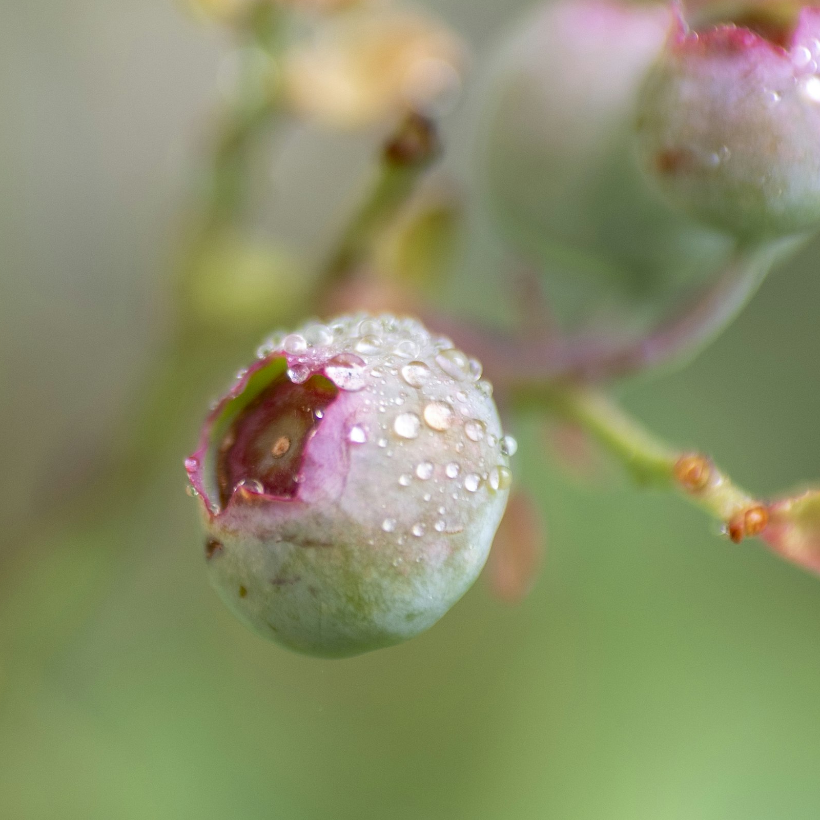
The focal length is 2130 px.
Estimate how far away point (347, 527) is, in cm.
6.4
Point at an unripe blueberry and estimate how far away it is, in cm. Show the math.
Position in the image: (350, 485)
Edge pixels: (280, 642), (417, 327)
Span in pixels = √((417 − 280)² + (642 − 327)²) = 344 px
Physical span ≈ 1.1 cm
Depth = focal length × physical span ÷ span in pixels = 2130 × 1.1 ÷ 344 = 6.8 cm
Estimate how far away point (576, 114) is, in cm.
7.7
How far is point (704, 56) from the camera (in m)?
0.071
